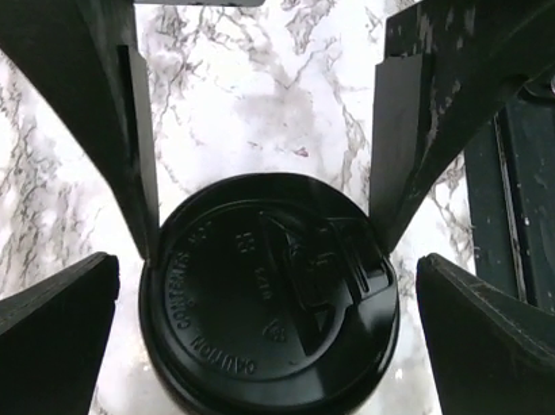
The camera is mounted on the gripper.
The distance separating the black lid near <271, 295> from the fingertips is 0.017m.
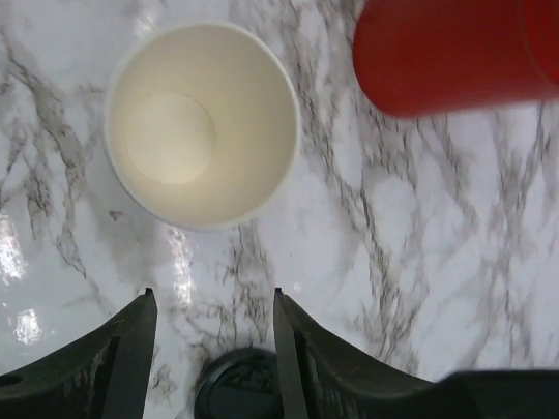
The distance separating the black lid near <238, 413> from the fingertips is 0.219m.
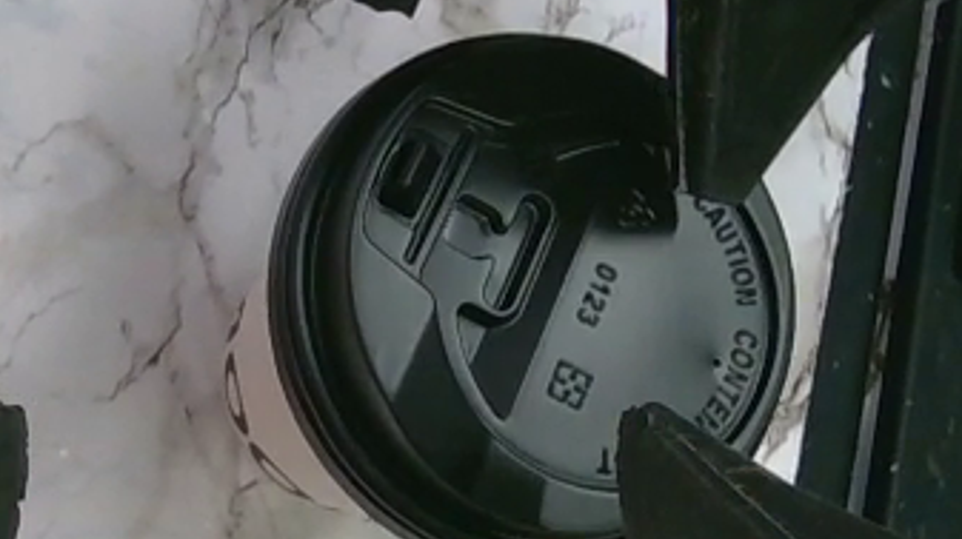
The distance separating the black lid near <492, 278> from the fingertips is 0.039m.
